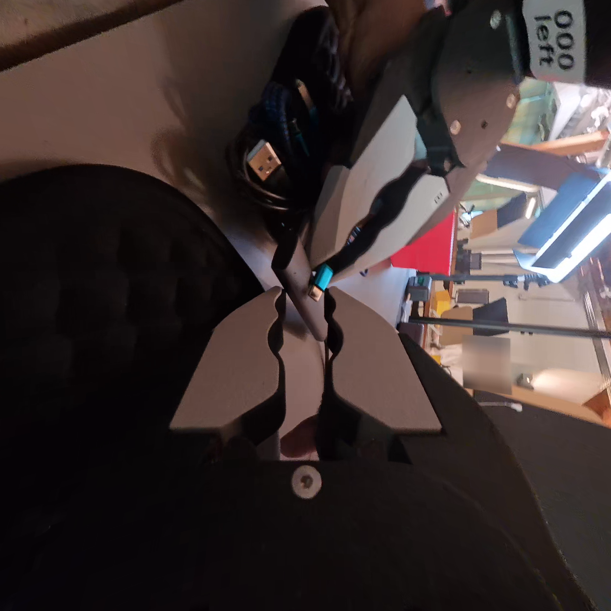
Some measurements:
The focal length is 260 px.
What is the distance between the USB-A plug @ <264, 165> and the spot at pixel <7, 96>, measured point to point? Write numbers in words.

eighty-two millimetres

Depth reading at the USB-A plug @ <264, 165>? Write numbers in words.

one hundred twenty-three millimetres

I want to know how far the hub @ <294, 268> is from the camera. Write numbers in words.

one hundred twenty-three millimetres

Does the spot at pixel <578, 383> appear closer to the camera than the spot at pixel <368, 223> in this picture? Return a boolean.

false

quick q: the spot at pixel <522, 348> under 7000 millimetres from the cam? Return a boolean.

true

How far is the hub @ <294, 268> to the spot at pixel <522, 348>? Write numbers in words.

five thousand six hundred fifty millimetres

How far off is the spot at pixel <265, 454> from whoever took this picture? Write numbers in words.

one hundred thirty-nine millimetres

